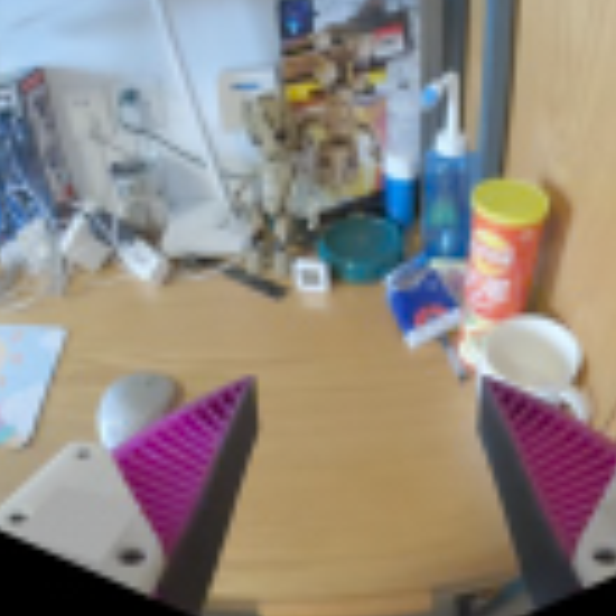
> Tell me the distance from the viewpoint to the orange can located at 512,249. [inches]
16.1 inches
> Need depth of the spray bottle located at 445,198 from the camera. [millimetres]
611 millimetres
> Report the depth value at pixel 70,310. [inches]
26.4 inches
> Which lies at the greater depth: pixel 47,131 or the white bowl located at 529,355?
pixel 47,131
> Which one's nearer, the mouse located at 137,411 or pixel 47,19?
the mouse located at 137,411
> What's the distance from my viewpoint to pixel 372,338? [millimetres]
589 millimetres
